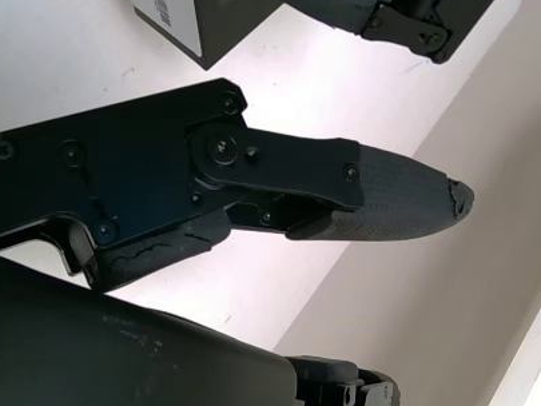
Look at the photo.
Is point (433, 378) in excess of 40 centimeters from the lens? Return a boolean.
True
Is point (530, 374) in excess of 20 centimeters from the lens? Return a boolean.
True
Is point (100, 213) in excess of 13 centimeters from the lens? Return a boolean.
False
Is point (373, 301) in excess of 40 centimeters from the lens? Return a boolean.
True
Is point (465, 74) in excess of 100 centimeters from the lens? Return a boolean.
False
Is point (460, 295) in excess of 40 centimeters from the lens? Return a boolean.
True
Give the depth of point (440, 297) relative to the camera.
~75.1 centimeters
